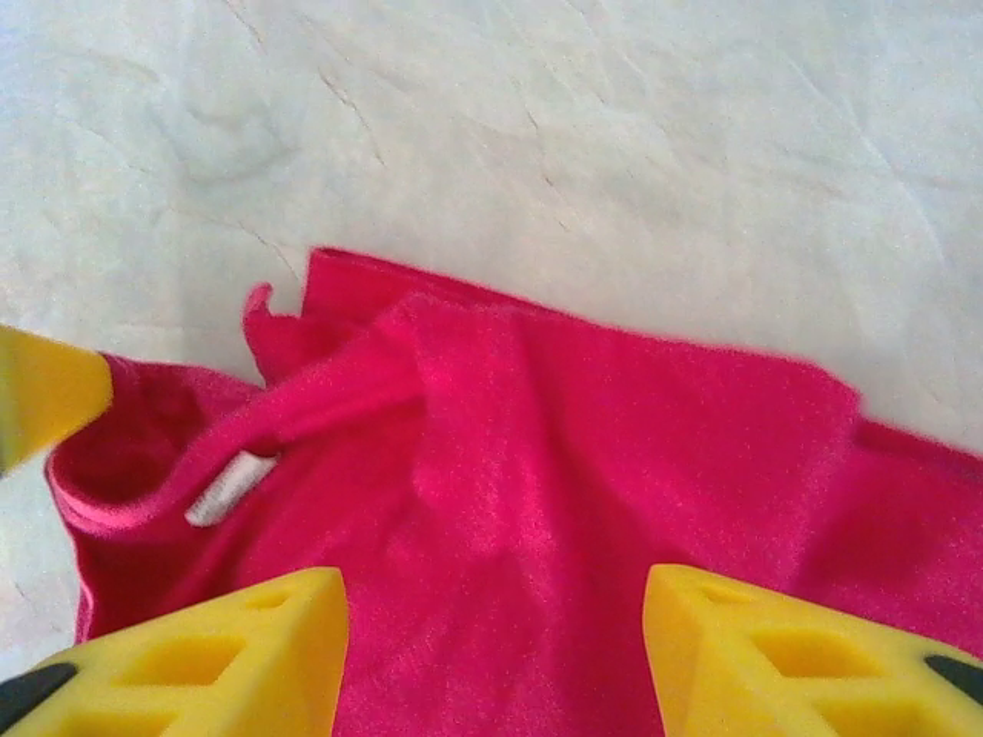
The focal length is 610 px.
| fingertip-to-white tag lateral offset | left 7.5 cm |
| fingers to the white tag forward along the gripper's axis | 7.3 cm |
